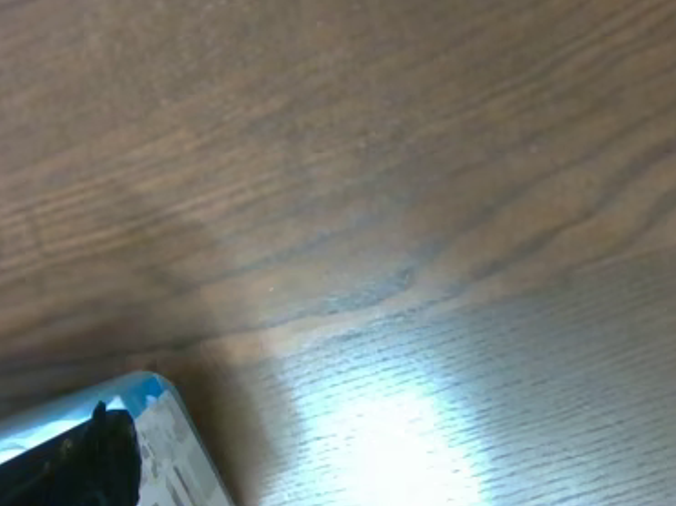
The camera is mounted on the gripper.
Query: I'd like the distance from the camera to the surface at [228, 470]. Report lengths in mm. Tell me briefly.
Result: The surface at [228, 470] appears at a camera distance of 318 mm.
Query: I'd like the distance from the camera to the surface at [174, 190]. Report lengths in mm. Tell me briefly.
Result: The surface at [174, 190] appears at a camera distance of 291 mm.
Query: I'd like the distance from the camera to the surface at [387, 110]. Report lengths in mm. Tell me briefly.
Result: The surface at [387, 110] appears at a camera distance of 262 mm.
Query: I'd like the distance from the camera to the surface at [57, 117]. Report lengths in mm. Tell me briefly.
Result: The surface at [57, 117] appears at a camera distance of 296 mm.
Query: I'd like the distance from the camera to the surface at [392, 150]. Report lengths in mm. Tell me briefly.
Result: The surface at [392, 150] appears at a camera distance of 266 mm.
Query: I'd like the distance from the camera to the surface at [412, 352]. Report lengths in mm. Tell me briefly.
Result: The surface at [412, 352] appears at a camera distance of 284 mm.
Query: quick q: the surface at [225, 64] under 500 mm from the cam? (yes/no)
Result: Yes
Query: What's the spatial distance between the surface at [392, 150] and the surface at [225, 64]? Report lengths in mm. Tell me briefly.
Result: The distance of the surface at [392, 150] from the surface at [225, 64] is about 84 mm.
